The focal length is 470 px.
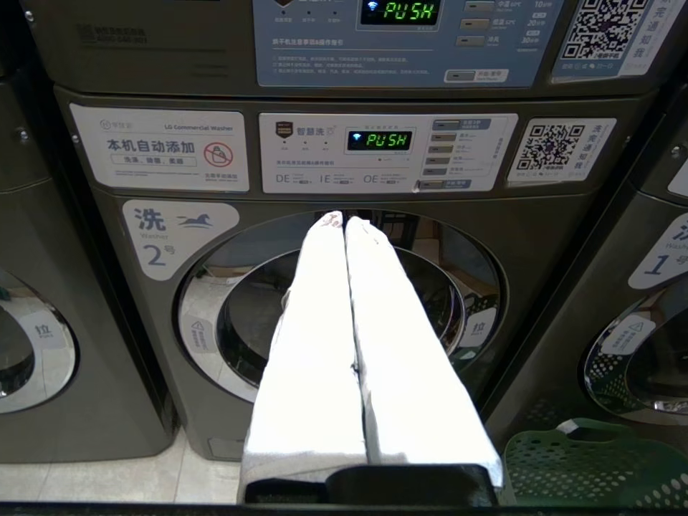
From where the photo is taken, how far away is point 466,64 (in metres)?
0.480

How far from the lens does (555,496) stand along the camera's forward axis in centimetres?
118.7

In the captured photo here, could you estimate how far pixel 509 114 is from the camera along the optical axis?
1.747 ft

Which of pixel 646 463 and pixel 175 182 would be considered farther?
pixel 646 463

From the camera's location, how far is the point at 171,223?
1.960ft

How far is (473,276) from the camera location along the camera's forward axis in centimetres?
74.4

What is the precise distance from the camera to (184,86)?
464 mm

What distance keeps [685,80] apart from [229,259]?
59.1 cm

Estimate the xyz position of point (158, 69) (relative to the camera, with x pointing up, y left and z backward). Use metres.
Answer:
(0.186, 0.184, -0.451)

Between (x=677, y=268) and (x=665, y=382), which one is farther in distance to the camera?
(x=665, y=382)

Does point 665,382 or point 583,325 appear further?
point 665,382

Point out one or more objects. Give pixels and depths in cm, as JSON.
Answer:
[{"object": "green laundry basket", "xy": [602, 466], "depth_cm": 109.7}]

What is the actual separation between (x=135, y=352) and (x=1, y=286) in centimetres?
29.8

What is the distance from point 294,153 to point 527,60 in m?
0.254

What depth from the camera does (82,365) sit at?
0.848 m

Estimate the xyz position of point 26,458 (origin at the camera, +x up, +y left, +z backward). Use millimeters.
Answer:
(-506, 802, -1110)

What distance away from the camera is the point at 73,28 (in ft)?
1.368

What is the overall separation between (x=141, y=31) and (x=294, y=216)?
0.894 ft
